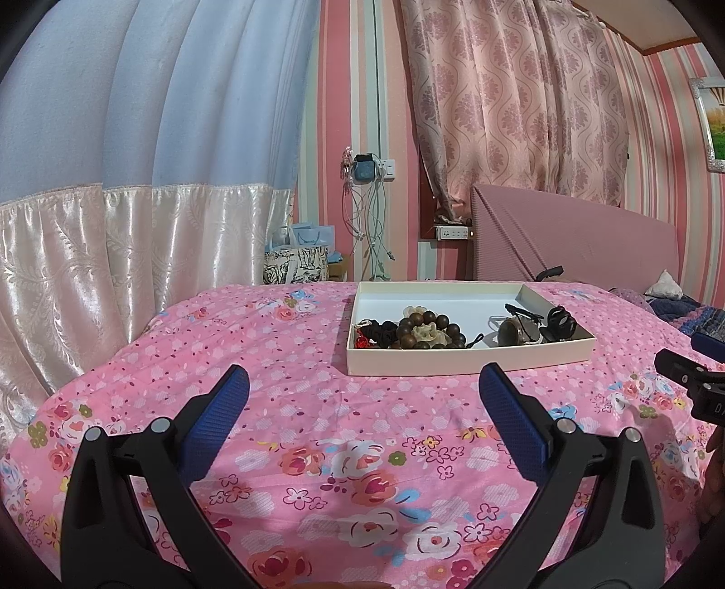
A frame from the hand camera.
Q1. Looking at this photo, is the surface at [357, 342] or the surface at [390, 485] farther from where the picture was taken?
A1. The surface at [357, 342] lies farther out.

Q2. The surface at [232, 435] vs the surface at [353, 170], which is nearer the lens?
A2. The surface at [232, 435] is closer to the camera.

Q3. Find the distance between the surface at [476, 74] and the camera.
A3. 92.9 cm.

